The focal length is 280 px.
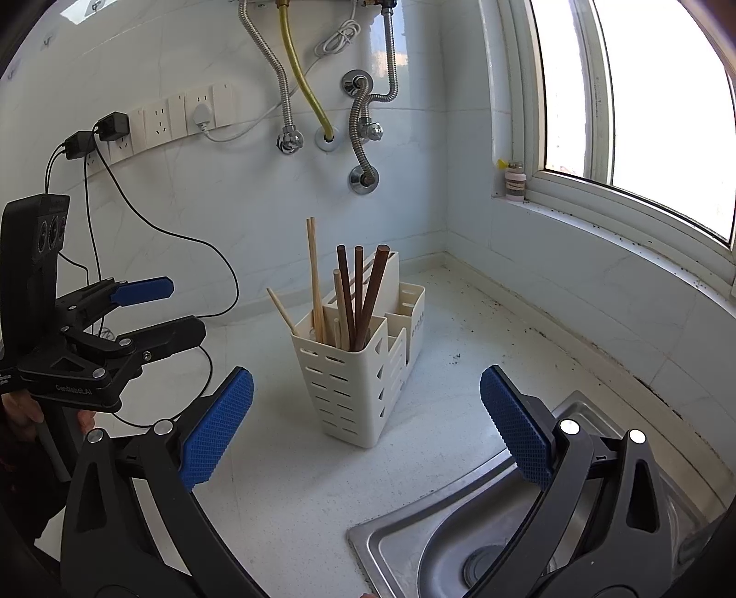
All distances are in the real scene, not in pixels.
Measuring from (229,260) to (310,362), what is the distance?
14.45 inches

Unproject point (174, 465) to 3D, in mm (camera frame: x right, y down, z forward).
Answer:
(-49, 45, 50)

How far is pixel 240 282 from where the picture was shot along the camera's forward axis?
552 millimetres

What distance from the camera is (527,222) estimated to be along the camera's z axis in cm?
45.3

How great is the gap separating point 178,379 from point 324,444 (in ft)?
1.022

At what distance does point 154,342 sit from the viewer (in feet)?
0.373

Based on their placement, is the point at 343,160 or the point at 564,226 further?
the point at 343,160

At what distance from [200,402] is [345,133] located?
1.789ft

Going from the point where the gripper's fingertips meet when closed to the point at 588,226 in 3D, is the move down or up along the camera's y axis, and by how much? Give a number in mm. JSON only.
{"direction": "up", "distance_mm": 144}

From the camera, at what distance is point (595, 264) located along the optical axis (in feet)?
1.105

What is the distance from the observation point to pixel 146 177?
1.236 feet

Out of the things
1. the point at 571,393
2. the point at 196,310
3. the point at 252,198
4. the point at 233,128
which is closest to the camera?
the point at 571,393

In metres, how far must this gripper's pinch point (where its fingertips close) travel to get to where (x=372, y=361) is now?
0.126

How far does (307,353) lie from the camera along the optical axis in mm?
257

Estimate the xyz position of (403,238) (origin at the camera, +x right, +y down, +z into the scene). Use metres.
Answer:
(0.090, -0.125, 0.660)

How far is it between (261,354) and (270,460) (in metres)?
0.218

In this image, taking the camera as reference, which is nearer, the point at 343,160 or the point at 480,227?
the point at 343,160

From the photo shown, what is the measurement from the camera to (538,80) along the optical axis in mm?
360

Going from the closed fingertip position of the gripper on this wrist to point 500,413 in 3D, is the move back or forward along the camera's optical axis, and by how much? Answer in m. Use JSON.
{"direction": "back", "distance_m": 0.041}

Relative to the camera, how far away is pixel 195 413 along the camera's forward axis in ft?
0.234

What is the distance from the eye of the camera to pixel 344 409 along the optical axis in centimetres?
27.9

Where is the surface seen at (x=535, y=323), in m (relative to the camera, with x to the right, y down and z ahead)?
(0.327, 0.063, 0.474)

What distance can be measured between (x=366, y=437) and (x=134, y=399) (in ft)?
1.447

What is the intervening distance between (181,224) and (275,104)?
287 millimetres

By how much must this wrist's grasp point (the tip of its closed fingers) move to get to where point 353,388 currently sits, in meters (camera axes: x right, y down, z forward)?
(-0.012, 0.054, 0.123)

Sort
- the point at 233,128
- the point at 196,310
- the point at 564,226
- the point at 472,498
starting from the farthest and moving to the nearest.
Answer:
1. the point at 196,310
2. the point at 233,128
3. the point at 564,226
4. the point at 472,498

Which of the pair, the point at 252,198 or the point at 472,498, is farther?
the point at 252,198
